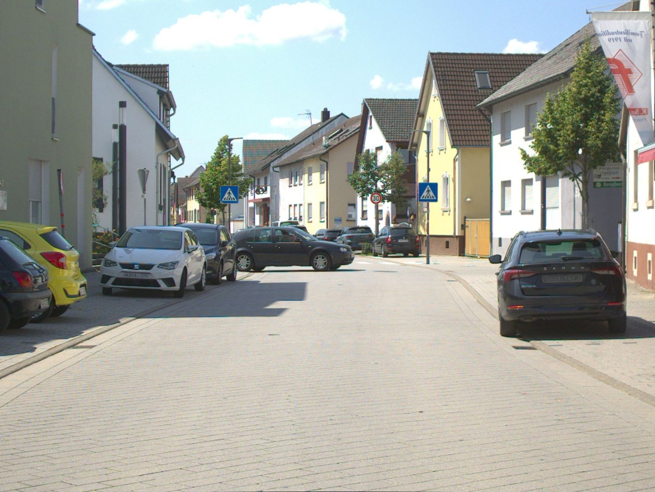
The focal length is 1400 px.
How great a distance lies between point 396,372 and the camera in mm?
14269

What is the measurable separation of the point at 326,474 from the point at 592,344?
10613 mm

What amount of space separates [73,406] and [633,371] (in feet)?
20.5

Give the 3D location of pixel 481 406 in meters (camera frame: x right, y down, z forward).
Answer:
(1.29, 1.33, 11.76)

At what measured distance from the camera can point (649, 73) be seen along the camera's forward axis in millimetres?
28127

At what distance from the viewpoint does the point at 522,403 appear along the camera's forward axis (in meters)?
11.9

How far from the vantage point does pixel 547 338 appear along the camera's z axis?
1935 cm

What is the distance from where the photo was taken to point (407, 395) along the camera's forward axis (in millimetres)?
12492

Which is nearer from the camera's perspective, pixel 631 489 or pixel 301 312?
pixel 631 489

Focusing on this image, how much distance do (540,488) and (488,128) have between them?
58.8m

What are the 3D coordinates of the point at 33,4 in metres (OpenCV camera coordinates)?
(-6.71, -5.46, 31.99)

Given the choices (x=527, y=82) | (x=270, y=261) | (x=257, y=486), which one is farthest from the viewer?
(x=527, y=82)

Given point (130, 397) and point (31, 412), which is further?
point (130, 397)

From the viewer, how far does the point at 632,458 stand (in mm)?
9115

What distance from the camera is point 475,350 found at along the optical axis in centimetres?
1738

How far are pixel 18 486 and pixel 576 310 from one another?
11.8m

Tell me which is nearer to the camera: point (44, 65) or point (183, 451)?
point (183, 451)

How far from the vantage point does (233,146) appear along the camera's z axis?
6615cm

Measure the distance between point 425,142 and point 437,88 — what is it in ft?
11.0

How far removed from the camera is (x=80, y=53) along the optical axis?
3619 cm

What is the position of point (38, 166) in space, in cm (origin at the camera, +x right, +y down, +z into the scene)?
(-672, -184, 3258)

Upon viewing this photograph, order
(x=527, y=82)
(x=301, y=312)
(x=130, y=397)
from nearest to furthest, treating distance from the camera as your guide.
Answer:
(x=130, y=397)
(x=301, y=312)
(x=527, y=82)

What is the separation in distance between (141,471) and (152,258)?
20.5 meters
